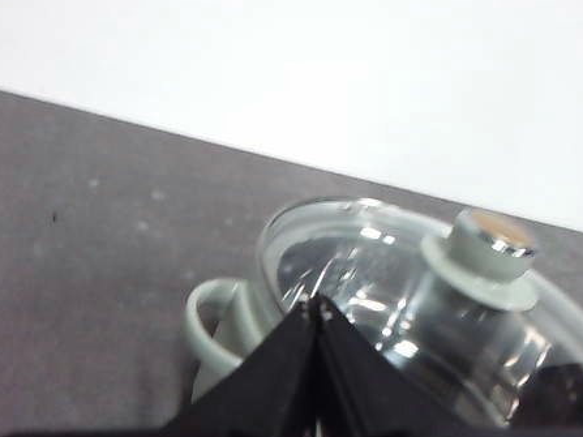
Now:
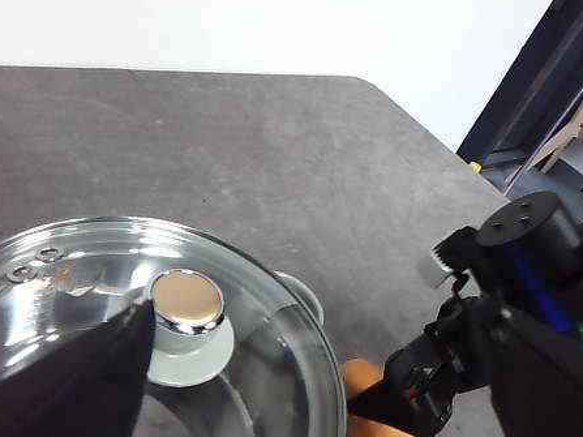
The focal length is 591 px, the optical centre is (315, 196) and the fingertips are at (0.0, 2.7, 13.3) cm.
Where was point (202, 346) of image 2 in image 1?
[505, 282]
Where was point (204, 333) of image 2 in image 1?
[514, 256]
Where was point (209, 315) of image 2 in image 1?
[520, 245]
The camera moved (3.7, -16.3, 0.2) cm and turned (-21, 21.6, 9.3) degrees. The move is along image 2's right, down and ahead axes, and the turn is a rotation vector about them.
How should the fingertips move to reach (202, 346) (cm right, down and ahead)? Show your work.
Match in image 1: (505, 282)
Lens distortion: small
With the camera's turn undone = (505, 282) rotated by (21, -21.6, -9.3) degrees = (269, 49)
Disparity in y = 49 - 346 = -297 px
Pixels from centre = 49 - 196 = -147 px
Depth = (focal length · move down - pixels from centre · move ahead) / disparity = (591 · (-16.3) - (-147) · 0.2) / (-297) = (-9633.3 - (-29.4)) / (-297) = -9603.9 / (-297) = 32.3 cm
Right of the camera = (x - centre x) · depth / focal length = (202 - 315) · 32.3 / 591 = -6.2 cm
Down from the camera = (y - centre y) · depth / focal length = (346 - 196) · 32.3 / 591 = 8.2 cm
Offset = (right, down, depth) - fingertips = (-6.2, 8.2, 32.3) - (0.0, 2.7, 13.3) = (-6.2, 5.5, 19.0) cm
Between the fingers? no
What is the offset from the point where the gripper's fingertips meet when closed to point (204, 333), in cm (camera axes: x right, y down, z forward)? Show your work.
Match in image 1: (514, 256)
Lens distortion: small
With the camera's turn undone = (514, 256) rotated by (21, -21.6, -9.3) degrees = (275, 22)
Disparity in y = 22 - 333 = -311 px
Pixels from centre = 22 - 196 = -174 px
Depth = (focal length · move down - pixels from centre · move ahead) / disparity = (591 · (-16.3) - (-174) · 0.2) / (-311) = (-9633.3 - (-34.8)) / (-311) = -9598.5 / (-311) = 30.9 cm
Right of the camera = (x - centre x) · depth / focal length = (204 - 315) · 30.9 / 591 = -5.8 cm
Down from the camera = (y - centre y) · depth / focal length = (333 - 196) · 30.9 / 591 = 7.2 cm
Offset = (right, down, depth) - fingertips = (-5.8, 7.2, 30.9) - (0.0, 2.7, 13.3) = (-5.8, 4.5, 17.6) cm
Between the fingers? no
